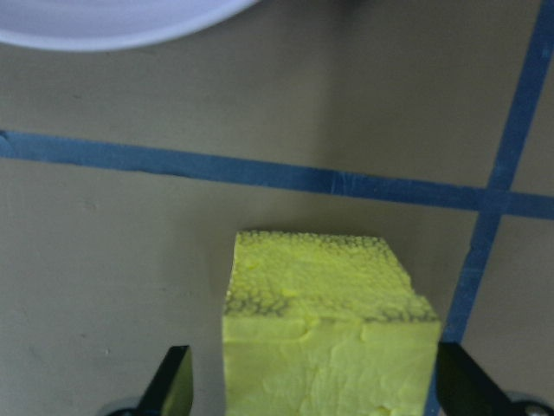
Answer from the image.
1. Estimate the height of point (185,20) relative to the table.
2.6 cm
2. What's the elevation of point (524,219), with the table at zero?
0.0 cm
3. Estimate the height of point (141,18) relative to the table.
2.0 cm
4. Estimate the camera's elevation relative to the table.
14.9 cm
